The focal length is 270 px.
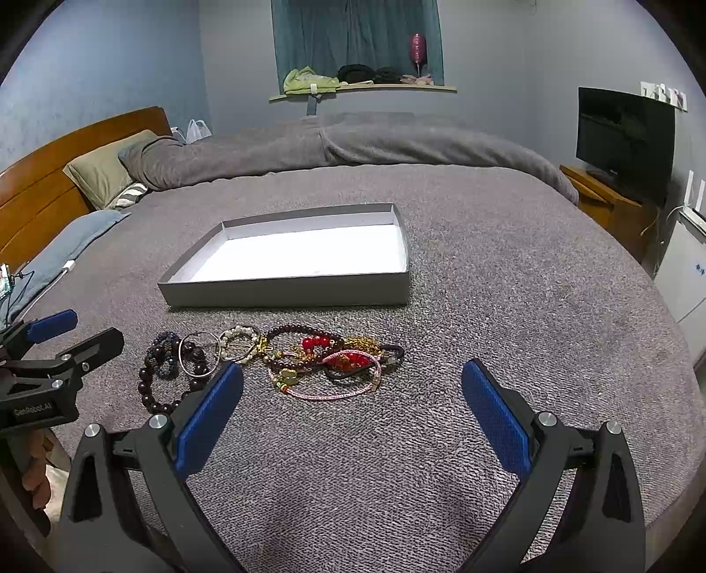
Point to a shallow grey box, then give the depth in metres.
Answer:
[287, 291], 0.256 metres

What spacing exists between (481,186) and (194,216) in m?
0.705

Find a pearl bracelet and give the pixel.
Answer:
(241, 342)

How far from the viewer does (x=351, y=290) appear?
25.0cm

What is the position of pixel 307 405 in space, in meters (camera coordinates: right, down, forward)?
(-0.033, 0.091, 0.196)

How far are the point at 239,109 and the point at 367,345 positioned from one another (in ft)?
8.818

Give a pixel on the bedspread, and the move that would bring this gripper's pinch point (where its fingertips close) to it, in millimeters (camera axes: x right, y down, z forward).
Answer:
[486,309], offset (129, -17, 107)

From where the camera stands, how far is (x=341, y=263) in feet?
1.086

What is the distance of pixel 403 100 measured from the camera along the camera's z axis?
1.875 m

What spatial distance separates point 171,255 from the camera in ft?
1.428

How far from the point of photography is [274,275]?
12.99 inches

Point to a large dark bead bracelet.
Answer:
(152,392)

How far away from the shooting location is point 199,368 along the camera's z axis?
0.693 feet

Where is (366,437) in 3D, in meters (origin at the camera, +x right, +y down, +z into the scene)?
(0.012, 0.106, 0.173)

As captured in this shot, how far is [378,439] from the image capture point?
0.561 feet

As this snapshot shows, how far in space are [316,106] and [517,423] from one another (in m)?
2.538

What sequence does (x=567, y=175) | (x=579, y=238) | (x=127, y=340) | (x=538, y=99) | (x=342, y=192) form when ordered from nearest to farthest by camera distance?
(x=127, y=340)
(x=579, y=238)
(x=342, y=192)
(x=567, y=175)
(x=538, y=99)

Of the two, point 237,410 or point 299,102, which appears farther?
point 299,102

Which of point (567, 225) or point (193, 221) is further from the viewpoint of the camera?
point (193, 221)

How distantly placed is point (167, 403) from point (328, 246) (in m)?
0.279

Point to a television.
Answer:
(625, 141)

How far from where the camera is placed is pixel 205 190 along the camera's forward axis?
0.799m
